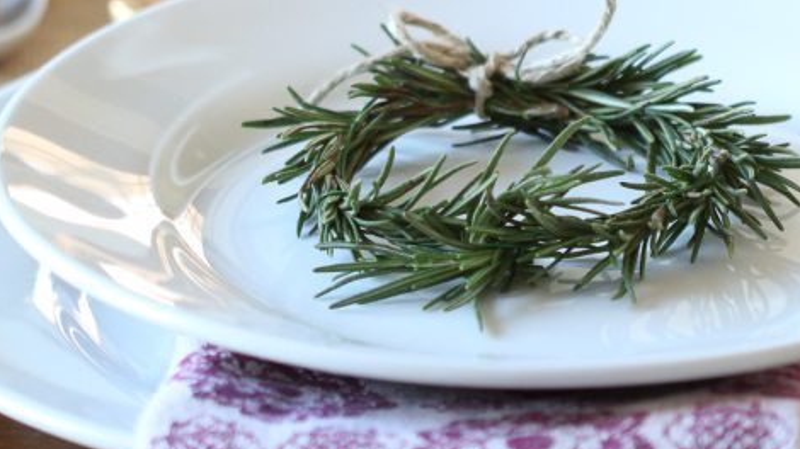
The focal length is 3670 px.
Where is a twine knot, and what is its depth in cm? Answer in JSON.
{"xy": [494, 63], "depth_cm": 66.9}
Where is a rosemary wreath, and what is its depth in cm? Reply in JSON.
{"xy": [543, 203], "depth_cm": 63.5}
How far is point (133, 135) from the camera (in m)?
0.67
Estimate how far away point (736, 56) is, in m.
0.70
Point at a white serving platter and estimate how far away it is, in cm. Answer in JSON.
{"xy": [754, 19], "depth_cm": 70.5}
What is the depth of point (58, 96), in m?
0.67
